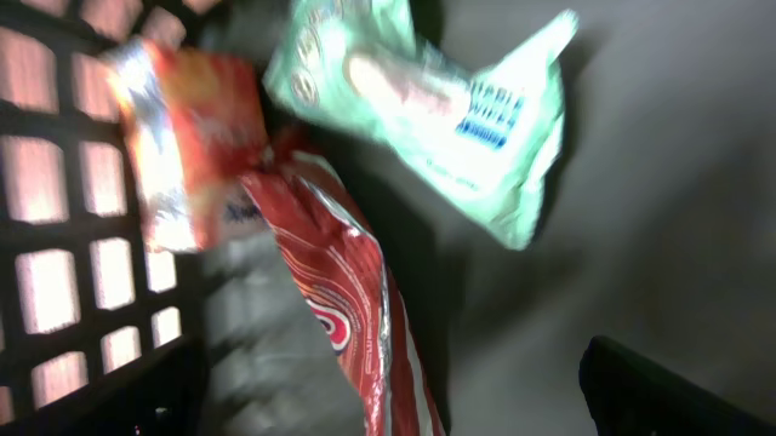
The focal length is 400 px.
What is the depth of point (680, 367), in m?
0.17
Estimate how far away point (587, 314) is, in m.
0.18
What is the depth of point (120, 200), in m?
0.15
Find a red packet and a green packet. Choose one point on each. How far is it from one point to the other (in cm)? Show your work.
Red packet: pixel (340, 291), depth ≈ 15.7 cm
Green packet: pixel (438, 109), depth ≈ 13.6 cm
Offset across the image ≈ 7.6 cm
Depth offset = 15.7 - 13.6 = 2.1 cm
Straight-line distance = sqrt(offset across the image^2 + depth offset^2) = sqrt(7.6^2 + 2.1^2) = 7.9 cm
